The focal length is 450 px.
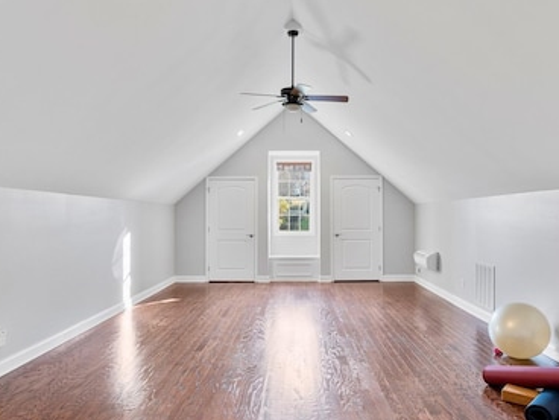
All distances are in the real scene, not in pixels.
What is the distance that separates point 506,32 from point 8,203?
12.4 feet

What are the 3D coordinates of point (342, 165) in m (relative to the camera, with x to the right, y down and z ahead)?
(1.23, -0.85, 8.72)

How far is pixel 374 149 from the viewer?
23.5ft

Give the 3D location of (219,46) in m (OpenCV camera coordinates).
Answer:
(-0.54, -1.49, 4.19)

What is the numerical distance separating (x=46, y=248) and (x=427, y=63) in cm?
371

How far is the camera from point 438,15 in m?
2.91

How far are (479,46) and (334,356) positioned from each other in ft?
8.97

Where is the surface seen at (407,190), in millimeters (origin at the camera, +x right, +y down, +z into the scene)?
(2330, -336, 8133)

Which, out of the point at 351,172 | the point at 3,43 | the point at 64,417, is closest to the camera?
the point at 3,43

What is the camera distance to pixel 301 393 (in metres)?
3.18

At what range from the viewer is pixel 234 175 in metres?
8.76

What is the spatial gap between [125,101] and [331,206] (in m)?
5.52

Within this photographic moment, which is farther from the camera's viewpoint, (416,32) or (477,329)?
(477,329)

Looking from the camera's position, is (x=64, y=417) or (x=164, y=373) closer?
(x=64, y=417)

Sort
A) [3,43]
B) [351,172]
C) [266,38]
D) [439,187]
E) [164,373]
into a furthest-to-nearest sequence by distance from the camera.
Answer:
[351,172]
[439,187]
[266,38]
[164,373]
[3,43]

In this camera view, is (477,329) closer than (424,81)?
No

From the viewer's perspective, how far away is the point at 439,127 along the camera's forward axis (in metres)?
4.41

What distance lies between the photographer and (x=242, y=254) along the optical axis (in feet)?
28.8

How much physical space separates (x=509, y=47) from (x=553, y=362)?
8.73ft

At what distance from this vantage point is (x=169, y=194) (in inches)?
309

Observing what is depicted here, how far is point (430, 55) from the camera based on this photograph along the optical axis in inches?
133

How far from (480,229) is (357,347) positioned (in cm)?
244

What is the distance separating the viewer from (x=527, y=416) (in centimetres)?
258
